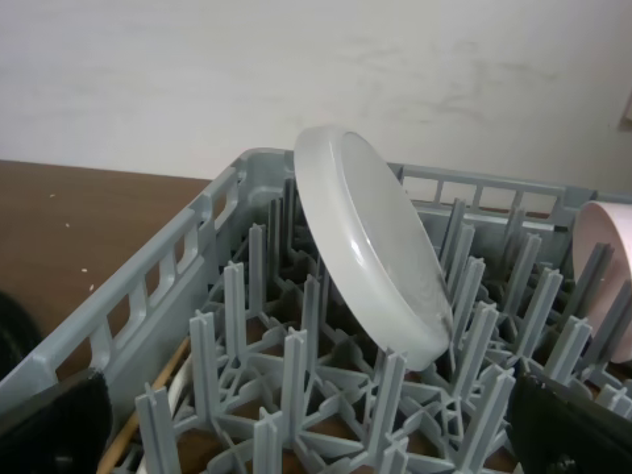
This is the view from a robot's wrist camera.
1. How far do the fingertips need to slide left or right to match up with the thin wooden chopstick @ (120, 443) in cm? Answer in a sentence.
My estimate is 10.8cm left.
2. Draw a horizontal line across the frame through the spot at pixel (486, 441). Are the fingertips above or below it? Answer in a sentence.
In the frame, the fingertips are above the spot at pixel (486, 441).
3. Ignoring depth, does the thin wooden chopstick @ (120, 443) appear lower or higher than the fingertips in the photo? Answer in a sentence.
The thin wooden chopstick @ (120, 443) is lower in the photo.
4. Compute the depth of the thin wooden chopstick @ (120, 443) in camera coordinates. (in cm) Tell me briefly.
Depth: 24.0cm.
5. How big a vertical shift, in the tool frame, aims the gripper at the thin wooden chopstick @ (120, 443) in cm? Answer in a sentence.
You need 13.5cm down.
